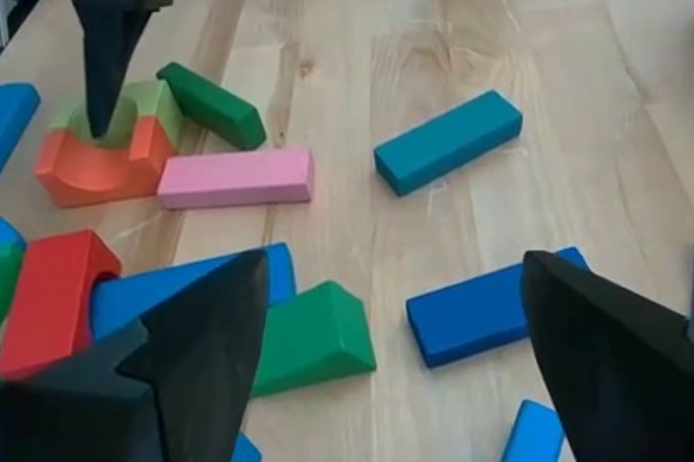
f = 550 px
Relative to the camera, the red block located at (69,261) sits at a depth of 228 mm.
Along the tool axis, the pink bar located at (237,177) sits beyond the tool tip by 152 mm.
For alignment with the red block located at (69,261), the direction of travel is left.
With respect to the gripper tips, the lateral displacement of the pink bar located at (237,177) is 63 mm to the left.
